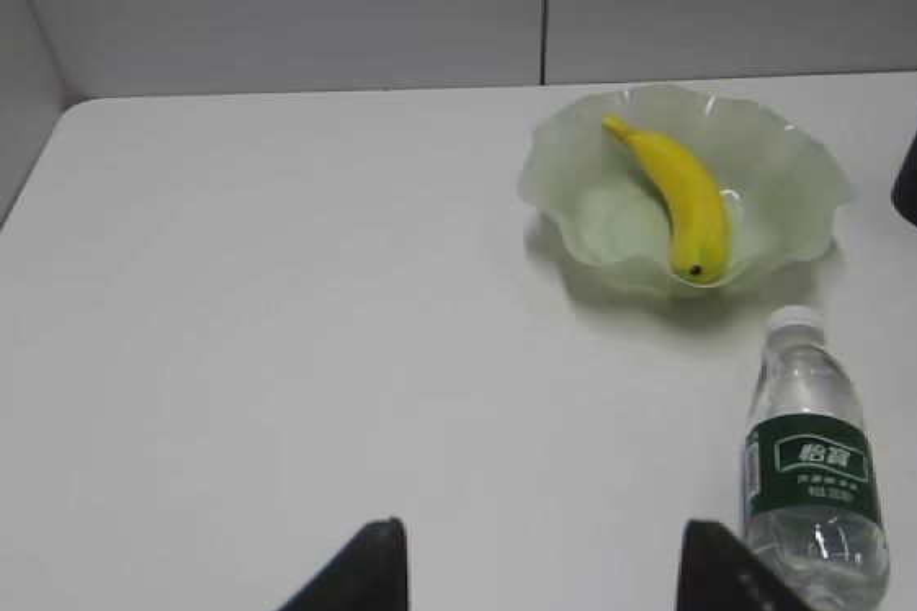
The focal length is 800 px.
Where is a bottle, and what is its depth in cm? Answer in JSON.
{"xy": [811, 499], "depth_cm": 35.3}
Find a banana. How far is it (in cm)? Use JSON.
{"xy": [698, 254], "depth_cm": 46.3}
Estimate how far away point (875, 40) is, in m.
0.72
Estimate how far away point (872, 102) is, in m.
0.70
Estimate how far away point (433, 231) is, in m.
0.56
